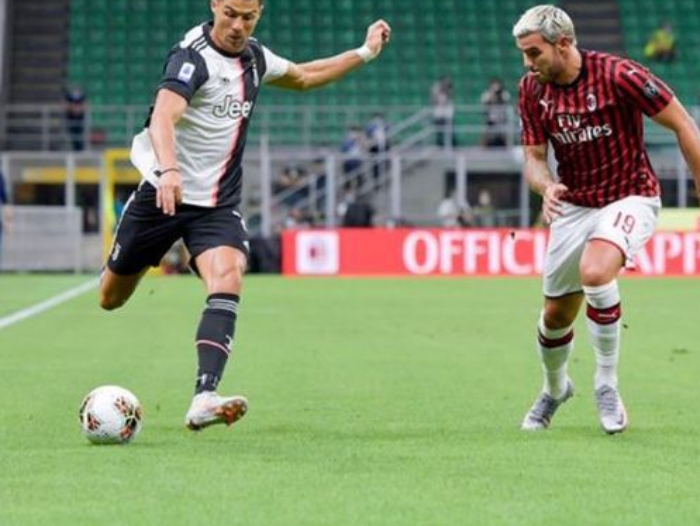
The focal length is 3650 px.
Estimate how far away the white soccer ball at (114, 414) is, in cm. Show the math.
Edges: (78, 414), (141, 414)
True size ≈ 29.5 cm
Size in pixels = 141 − 78 = 63 px
Depth = focal length × true size ÷ size in pixels = 3650 × 29.5 ÷ 63 = 1709.1 cm
